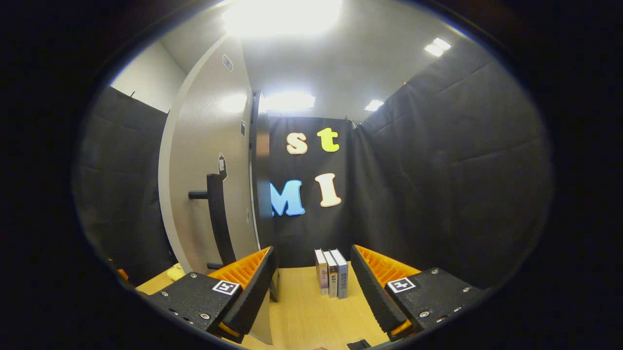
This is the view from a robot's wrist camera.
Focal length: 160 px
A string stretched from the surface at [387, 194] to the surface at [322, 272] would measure 233 millimeters.
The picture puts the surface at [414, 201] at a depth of 242 millimeters.
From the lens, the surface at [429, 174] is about 207 millimeters away.
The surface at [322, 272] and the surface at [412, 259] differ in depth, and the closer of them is the surface at [322, 272].
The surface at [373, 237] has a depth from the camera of 323 millimeters.
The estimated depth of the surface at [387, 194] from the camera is 315 millimeters.
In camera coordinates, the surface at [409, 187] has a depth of 256 millimeters.
